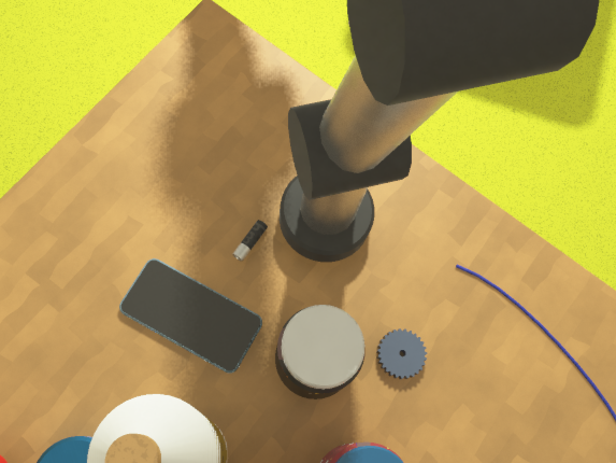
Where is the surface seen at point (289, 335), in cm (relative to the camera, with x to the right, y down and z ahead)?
(-1.7, 9.8, 60.9)

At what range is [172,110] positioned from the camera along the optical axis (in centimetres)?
78.5

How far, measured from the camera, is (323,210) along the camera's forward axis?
650 millimetres

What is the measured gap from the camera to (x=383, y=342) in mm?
702

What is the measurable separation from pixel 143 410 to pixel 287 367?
20.1cm

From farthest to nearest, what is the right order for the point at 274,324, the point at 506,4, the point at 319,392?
the point at 274,324, the point at 319,392, the point at 506,4

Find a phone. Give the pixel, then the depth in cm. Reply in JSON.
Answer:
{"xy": [191, 316], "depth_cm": 69.7}

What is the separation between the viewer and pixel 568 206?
147.6cm

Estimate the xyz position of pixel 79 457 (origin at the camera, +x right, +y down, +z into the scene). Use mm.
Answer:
(-223, 219, 616)

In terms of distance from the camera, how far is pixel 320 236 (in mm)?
711

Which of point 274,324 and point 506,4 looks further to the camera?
point 274,324

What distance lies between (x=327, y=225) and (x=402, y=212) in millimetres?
124

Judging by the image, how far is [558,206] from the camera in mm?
1474

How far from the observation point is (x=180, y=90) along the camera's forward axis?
0.794 metres

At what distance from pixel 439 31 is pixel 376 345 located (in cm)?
48.8

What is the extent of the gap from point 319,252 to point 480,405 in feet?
0.790

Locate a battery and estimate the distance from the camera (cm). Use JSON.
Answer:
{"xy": [249, 240], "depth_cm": 72.4}

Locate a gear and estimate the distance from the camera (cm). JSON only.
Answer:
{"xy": [399, 362], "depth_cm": 69.6}

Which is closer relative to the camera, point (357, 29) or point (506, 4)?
point (506, 4)

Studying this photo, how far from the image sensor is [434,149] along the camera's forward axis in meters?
1.496
